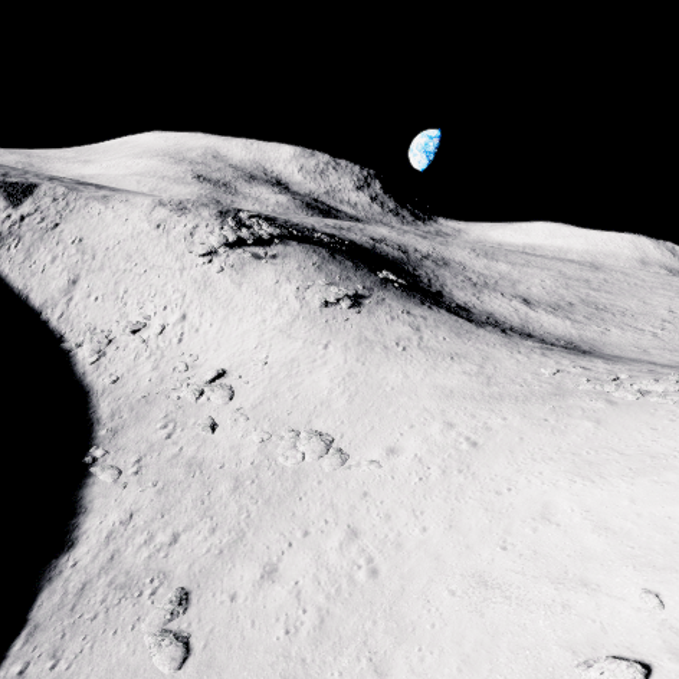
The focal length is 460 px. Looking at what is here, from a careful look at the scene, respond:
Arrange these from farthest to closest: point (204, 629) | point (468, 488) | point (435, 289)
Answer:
point (435, 289) > point (468, 488) > point (204, 629)

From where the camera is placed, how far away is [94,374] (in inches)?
1286

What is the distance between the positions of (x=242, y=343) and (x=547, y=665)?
28.5 meters

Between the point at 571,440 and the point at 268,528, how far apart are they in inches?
517

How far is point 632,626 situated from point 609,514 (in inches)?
168

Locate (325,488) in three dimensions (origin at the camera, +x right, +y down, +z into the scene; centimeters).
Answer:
(-59, 671, 2074)

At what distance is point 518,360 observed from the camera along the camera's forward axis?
99.8ft

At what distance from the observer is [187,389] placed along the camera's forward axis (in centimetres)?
3100

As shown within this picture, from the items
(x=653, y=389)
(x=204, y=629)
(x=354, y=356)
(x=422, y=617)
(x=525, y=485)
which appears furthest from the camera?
(x=354, y=356)

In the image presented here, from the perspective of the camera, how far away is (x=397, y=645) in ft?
40.3

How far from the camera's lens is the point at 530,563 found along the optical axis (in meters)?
13.3

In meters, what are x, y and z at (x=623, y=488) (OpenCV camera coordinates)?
(9.55, 5.01, 15.06)

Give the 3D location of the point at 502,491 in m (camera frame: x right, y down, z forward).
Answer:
(6.15, 5.71, 17.02)

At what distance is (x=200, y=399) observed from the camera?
2999 centimetres

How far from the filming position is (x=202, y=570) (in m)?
17.1

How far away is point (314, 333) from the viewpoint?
3596 cm

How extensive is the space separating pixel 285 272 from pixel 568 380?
87.2 feet

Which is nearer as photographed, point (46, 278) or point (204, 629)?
point (204, 629)

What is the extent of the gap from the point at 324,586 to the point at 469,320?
31821mm

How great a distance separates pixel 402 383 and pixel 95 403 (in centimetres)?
1955

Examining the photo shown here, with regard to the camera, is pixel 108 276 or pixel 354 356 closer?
pixel 354 356

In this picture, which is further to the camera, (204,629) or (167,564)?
(167,564)

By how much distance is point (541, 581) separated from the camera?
1254 cm
